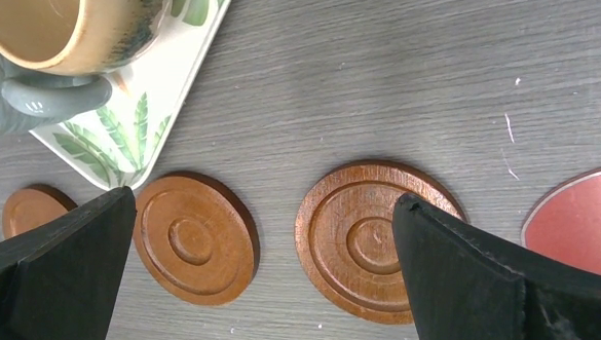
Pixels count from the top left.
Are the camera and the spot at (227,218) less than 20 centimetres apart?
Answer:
no
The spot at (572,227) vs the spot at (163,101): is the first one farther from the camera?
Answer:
no
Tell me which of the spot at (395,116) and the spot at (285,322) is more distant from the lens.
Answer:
spot at (285,322)
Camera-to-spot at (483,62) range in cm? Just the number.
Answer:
23.7
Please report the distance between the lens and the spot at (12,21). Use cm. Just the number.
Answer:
23.3
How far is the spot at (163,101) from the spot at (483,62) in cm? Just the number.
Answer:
20.7
